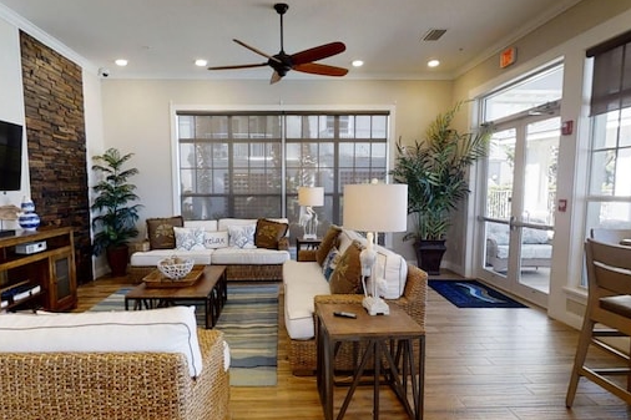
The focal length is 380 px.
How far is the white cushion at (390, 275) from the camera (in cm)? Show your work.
Edge pixels: (388, 249), (388, 300)
True span ≈ 35.1 cm
Span in pixels = 300 - 249 = 51 px
Depth = focal length × true span / span in pixels = 380 × 35.1 / 51 = 261.5 cm
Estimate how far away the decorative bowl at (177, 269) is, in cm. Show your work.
Edge pixels: (157, 265), (194, 265)
True span ≈ 35.0 cm
Span in pixels = 194 - 157 = 37 px
Depth = focal length × true span / span in pixels = 380 × 35.0 / 37 = 359.5 cm
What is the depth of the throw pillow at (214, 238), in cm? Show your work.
Edge pixels: (203, 239), (228, 239)
True span ≈ 35.9 cm
Span in pixels = 228 - 203 = 25 px
Depth = focal length × true span / span in pixels = 380 × 35.9 / 25 = 545.7 cm
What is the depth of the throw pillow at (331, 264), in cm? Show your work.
Edge pixels: (338, 249), (325, 279)
True span ≈ 30.0 cm
Span in pixels = √((338 - 325)² + (279 - 249)²) = 33 px
Depth = focal length × true span / span in pixels = 380 × 30.0 / 33 = 345.5 cm
